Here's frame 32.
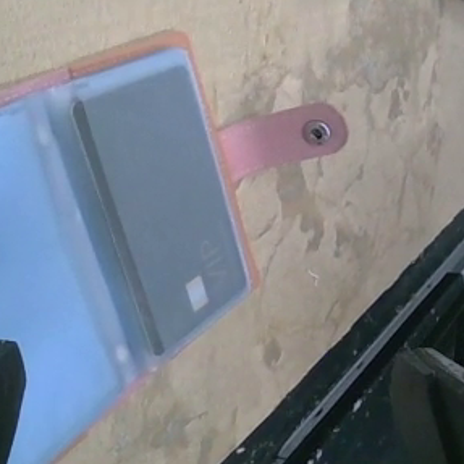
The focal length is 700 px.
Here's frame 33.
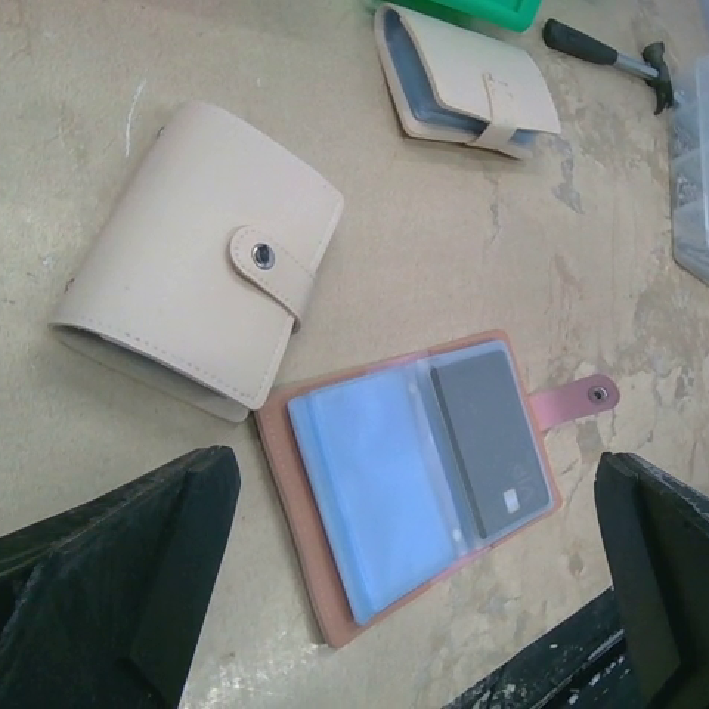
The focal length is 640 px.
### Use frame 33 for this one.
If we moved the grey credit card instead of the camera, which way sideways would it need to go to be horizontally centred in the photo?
Left

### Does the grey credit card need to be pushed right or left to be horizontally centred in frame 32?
Right

